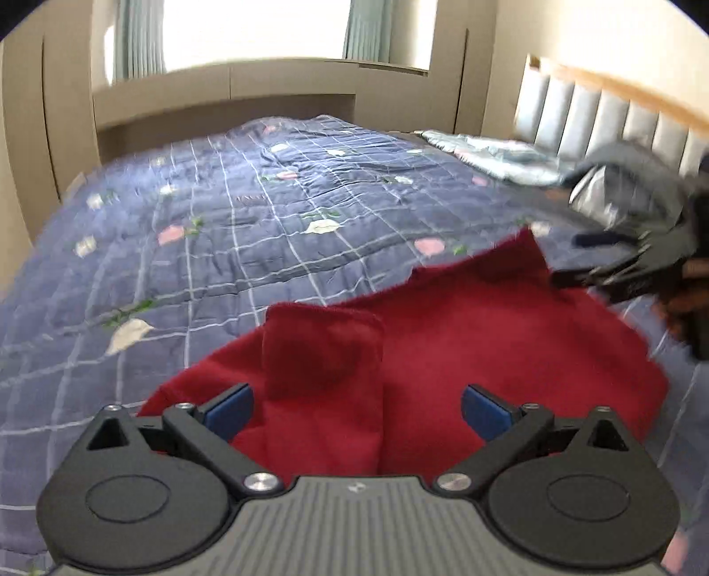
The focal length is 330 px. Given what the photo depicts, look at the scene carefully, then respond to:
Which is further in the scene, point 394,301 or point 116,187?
point 116,187

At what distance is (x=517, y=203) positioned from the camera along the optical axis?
58.3 cm

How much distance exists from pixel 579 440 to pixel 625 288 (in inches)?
8.50

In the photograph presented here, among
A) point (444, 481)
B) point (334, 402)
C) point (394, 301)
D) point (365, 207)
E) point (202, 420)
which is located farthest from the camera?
point (365, 207)

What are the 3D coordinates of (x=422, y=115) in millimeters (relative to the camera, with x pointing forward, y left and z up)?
(1782, -396, 1177)

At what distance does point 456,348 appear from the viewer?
0.250m

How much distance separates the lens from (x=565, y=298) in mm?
300

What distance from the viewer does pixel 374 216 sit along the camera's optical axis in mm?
470

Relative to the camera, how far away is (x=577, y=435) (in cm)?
7.1

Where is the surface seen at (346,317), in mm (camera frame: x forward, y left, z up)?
(208, 8, -7)

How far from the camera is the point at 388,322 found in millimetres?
269

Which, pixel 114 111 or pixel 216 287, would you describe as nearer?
pixel 216 287

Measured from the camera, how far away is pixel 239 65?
46.95 inches

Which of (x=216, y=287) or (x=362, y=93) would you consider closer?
(x=216, y=287)

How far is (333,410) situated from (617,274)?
24.5cm

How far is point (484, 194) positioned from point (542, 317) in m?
0.399

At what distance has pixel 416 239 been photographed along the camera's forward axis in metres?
0.427

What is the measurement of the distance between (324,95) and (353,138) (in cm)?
94.9

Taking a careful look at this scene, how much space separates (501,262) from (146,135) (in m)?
1.882

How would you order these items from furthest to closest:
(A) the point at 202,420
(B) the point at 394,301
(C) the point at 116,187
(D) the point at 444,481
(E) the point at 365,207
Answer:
(C) the point at 116,187 > (E) the point at 365,207 > (B) the point at 394,301 > (A) the point at 202,420 > (D) the point at 444,481

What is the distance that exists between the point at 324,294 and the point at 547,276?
0.240m

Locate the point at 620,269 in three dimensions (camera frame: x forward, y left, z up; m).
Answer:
(0.208, -0.216, 0.030)

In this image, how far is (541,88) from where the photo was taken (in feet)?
4.201
